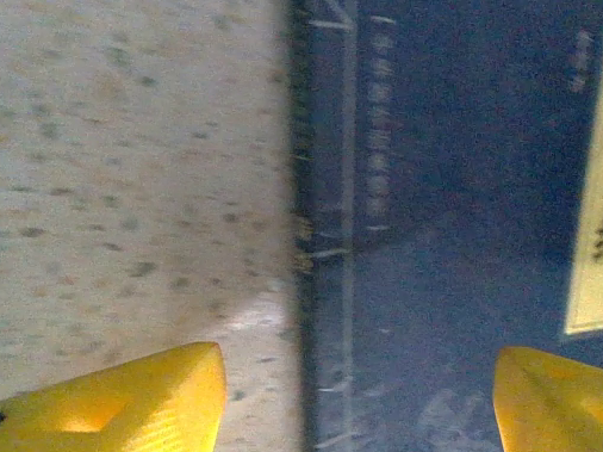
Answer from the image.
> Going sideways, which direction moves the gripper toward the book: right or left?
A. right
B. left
A
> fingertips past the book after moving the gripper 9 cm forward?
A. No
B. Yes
B
